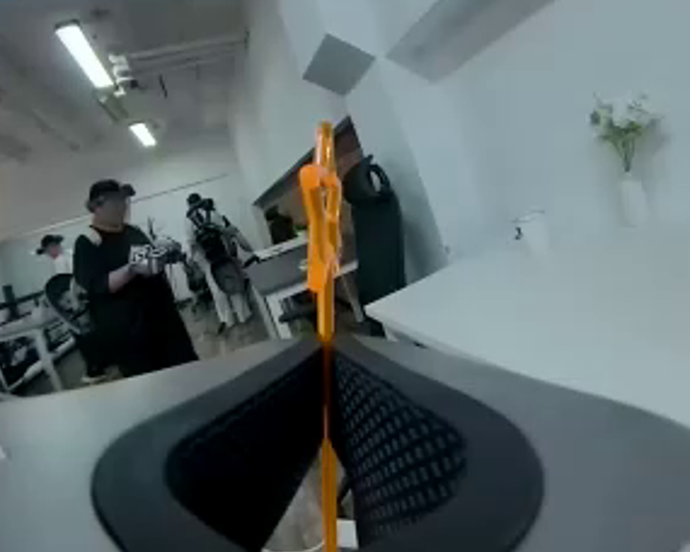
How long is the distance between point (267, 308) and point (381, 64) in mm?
1168

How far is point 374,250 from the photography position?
134.3cm

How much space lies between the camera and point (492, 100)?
0.987 metres

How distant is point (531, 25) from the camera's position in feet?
2.404

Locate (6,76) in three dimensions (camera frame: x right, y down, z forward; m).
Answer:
(-3.478, -1.748, 2.437)

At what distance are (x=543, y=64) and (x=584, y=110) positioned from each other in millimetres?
163

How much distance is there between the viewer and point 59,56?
2503 millimetres

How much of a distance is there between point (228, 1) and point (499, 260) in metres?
3.171

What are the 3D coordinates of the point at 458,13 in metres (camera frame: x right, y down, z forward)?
(0.374, -0.788, 0.906)

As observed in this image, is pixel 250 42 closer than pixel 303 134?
No

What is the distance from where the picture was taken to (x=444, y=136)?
3.949ft

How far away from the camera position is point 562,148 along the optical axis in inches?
33.52

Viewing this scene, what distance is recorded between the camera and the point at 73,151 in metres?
4.278

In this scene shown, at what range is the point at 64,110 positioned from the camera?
354.2 centimetres

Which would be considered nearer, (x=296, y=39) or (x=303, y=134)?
(x=296, y=39)

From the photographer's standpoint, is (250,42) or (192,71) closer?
(250,42)

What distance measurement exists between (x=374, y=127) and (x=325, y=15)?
0.473 metres

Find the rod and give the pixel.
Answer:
[325, 260]
